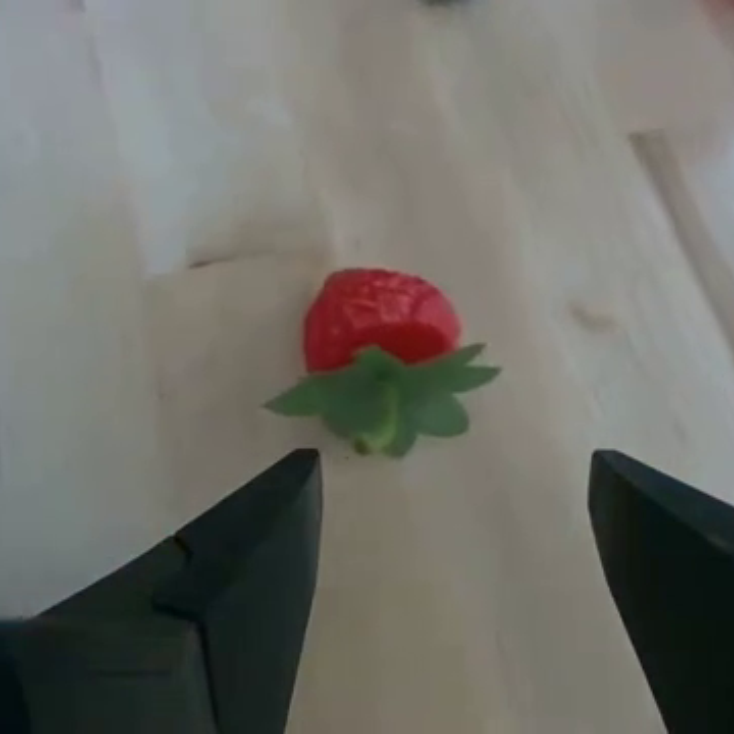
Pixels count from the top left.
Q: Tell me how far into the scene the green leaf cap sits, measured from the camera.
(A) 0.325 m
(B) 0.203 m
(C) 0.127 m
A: (C) 0.127 m
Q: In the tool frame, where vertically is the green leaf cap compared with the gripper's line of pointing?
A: 0.006 m up
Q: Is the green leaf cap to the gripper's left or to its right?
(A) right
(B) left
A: (B) left
